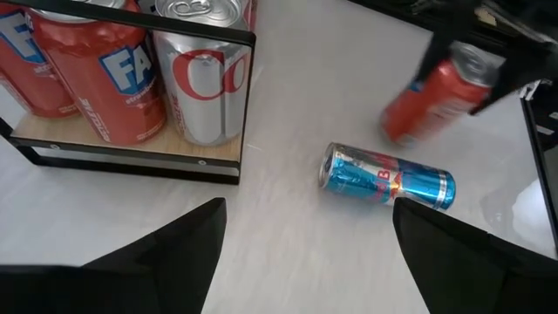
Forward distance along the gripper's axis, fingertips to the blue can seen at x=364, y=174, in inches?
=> about 6.4 inches
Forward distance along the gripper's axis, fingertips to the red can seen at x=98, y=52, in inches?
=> about 3.2 inches
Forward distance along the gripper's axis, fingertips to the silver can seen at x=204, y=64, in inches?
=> about 3.7 inches
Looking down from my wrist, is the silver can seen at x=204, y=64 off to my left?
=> yep
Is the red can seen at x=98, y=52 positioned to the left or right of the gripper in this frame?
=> left
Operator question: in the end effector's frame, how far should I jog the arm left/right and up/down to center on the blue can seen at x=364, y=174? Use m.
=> 0.072 meters to the right, 0.054 meters down
